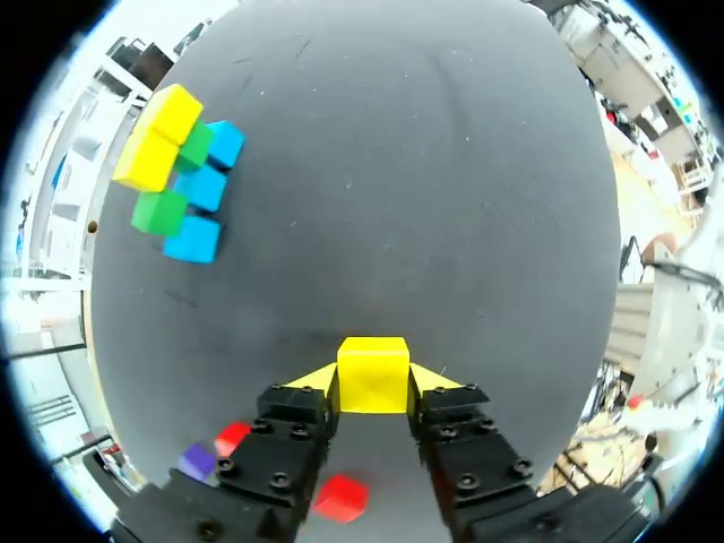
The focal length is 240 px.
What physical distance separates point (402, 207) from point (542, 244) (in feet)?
0.335

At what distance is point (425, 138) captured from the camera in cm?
14.2

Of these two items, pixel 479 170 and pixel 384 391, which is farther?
pixel 479 170

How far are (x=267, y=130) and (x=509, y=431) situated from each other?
0.994ft

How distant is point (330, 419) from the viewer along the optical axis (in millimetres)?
79

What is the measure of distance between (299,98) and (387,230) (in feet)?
0.452

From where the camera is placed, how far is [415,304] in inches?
5.50

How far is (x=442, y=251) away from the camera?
0.139 m

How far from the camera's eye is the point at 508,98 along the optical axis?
138 millimetres

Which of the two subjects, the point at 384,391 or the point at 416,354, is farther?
the point at 416,354

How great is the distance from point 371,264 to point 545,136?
0.185m

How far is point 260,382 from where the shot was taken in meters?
0.146

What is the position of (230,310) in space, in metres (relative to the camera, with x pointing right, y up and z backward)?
(-0.103, -0.025, -0.149)

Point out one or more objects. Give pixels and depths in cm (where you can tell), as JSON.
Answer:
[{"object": "purple cube", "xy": [196, 459]}, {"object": "dark table", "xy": [453, 169], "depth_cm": 14.0}]

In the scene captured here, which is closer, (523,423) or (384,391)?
(384,391)

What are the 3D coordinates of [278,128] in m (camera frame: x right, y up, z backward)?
(-0.074, 0.116, -0.150)

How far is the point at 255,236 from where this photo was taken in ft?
0.486

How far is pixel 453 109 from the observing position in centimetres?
14.1
